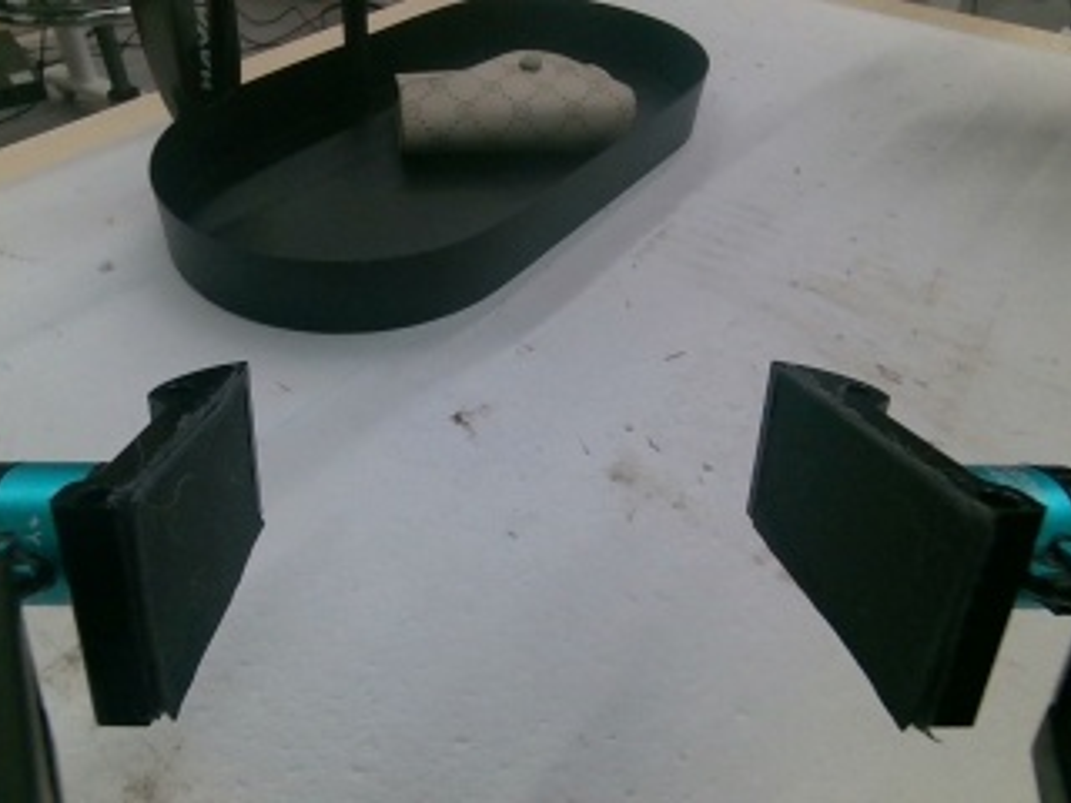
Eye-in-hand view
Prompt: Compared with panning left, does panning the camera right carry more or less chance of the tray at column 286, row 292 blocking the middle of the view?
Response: less

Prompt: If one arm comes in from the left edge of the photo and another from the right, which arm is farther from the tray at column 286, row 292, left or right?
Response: right

